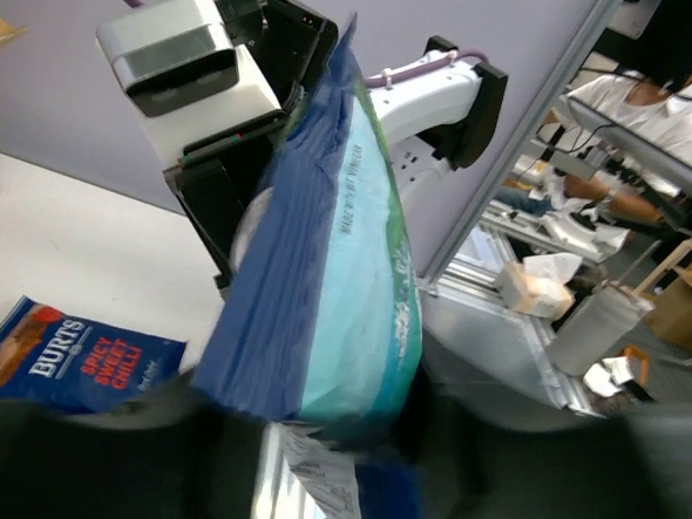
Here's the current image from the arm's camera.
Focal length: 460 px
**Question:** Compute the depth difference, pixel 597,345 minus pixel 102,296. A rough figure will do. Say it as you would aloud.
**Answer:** Seven inches.

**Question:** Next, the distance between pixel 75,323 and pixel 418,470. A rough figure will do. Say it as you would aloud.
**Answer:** Twenty-one inches.

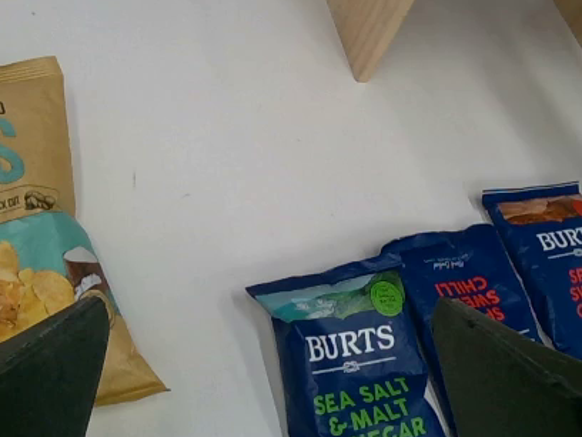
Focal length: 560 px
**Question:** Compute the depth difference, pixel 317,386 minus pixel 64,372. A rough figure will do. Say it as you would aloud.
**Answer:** Eleven inches.

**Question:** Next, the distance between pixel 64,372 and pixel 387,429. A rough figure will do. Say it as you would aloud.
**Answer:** Thirteen inches.

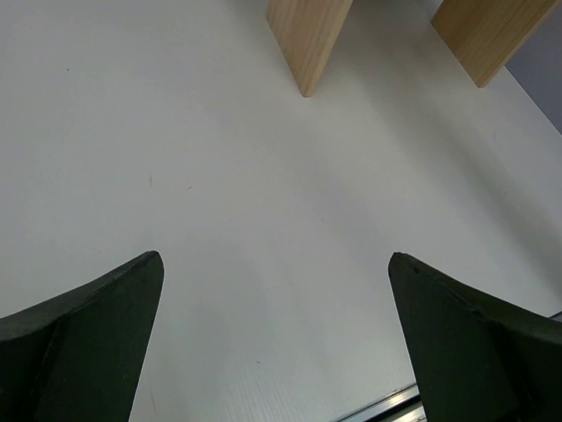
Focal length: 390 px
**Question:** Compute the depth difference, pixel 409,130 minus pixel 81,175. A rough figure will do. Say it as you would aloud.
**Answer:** Seven inches.

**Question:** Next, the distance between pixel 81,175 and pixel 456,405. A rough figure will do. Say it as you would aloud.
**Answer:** Eighteen inches.

